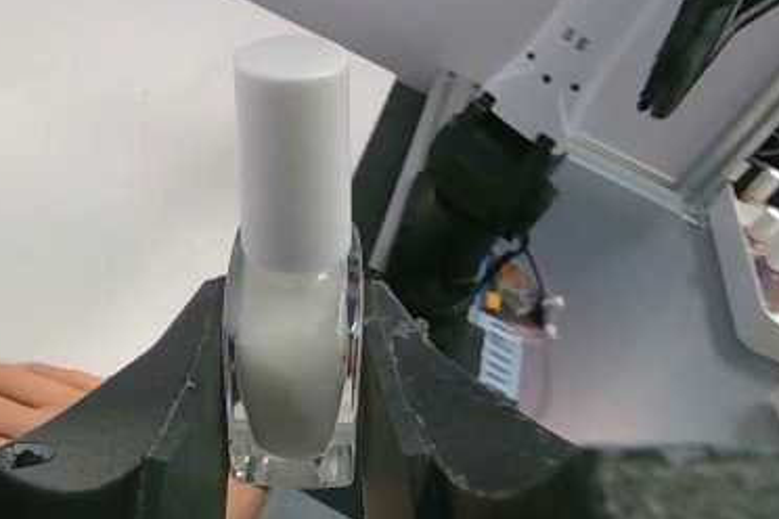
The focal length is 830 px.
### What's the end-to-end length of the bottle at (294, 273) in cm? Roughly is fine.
Around 7 cm, longest side.

